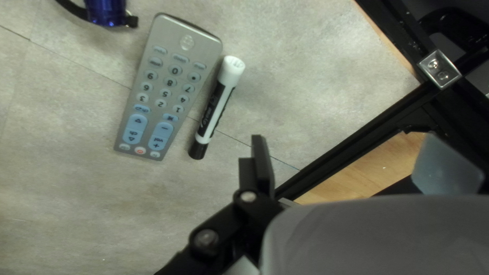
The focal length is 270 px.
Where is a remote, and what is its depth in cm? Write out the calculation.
Position in the image: (168, 86)
Endpoints: (134, 80), (195, 99)
Size in the image = √((195 − 134)² + (99 − 80)²) = 64 px
True size ≈ 4.8 cm
Depth = focal length × true size ÷ size in the image = 270 × 4.8 ÷ 64 = 20.2 cm
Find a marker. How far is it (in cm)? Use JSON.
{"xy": [214, 109], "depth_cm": 24.5}
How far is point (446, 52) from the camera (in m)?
0.237
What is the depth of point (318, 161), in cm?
33.3
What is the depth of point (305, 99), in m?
0.268
